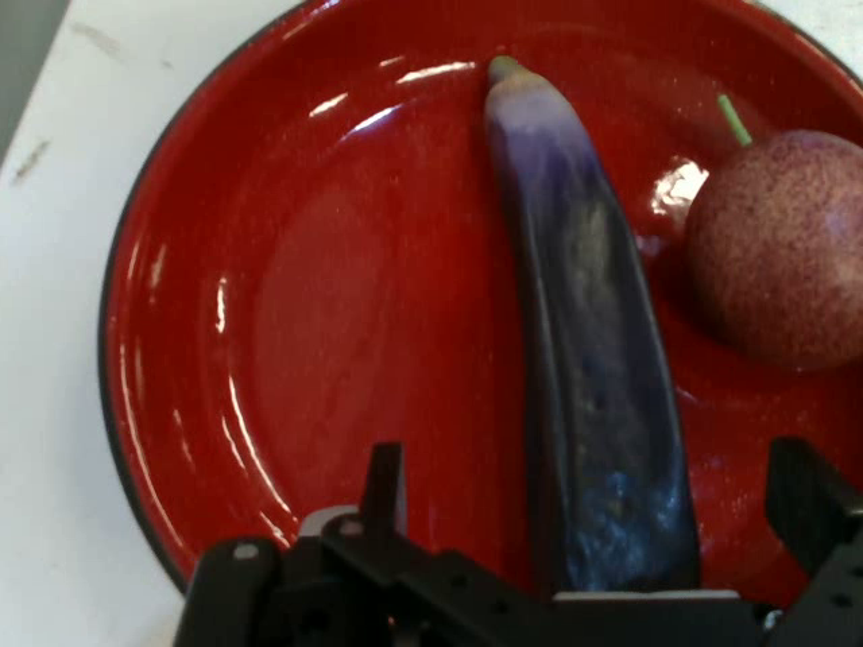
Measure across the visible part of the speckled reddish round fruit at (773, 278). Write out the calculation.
Physical span: about 6.1 cm
Endpoints: (773, 136), (773, 360)
Span in the image = 360 - 136 = 224 px
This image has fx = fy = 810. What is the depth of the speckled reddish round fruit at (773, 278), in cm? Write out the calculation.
Depth = focal length * physical span / span in the image = 810 * 6.1 / 224 = 22.1 cm
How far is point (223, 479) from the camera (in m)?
0.239
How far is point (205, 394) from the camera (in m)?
0.249
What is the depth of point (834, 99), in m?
0.251
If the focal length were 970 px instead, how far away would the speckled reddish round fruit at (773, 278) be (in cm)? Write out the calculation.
Depth = focal length * physical span / span in the image = 970 * 6.1 / 224 = 26.4 cm
